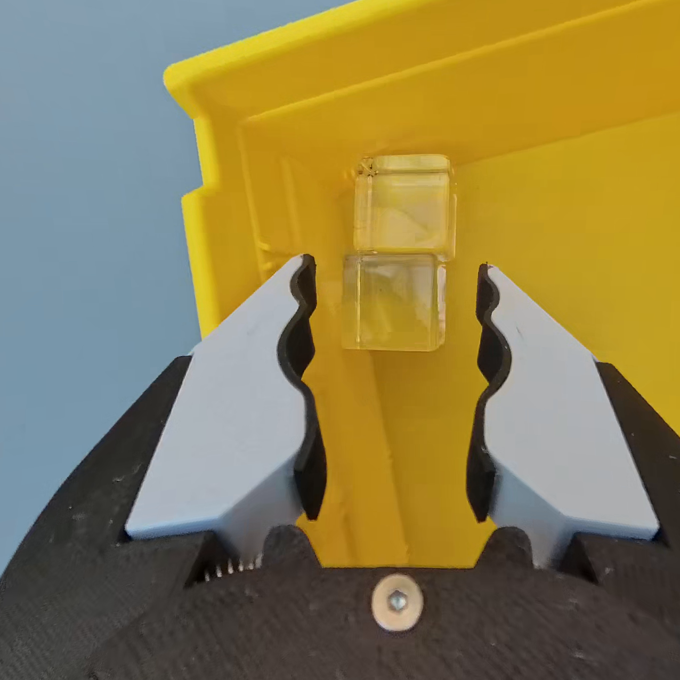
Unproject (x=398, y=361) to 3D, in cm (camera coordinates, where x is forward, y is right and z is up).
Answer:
(20.7, 3.1, -0.9)

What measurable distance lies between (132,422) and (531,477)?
70mm

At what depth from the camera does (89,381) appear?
27.2cm

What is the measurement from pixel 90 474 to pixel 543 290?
0.569ft

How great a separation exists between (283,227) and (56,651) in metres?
0.126

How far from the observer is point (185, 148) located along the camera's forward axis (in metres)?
0.240

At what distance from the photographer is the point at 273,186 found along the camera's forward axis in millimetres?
154

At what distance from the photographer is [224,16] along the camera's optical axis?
0.740ft

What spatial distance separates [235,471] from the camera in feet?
0.244

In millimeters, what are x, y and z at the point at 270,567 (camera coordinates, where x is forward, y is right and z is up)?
(62, -8, -30)

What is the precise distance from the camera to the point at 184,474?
0.247 ft

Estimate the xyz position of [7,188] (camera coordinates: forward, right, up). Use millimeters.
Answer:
(281, -191, 92)

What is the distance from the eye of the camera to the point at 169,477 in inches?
2.95

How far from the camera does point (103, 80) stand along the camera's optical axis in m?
0.253

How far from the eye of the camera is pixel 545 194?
17.7 cm
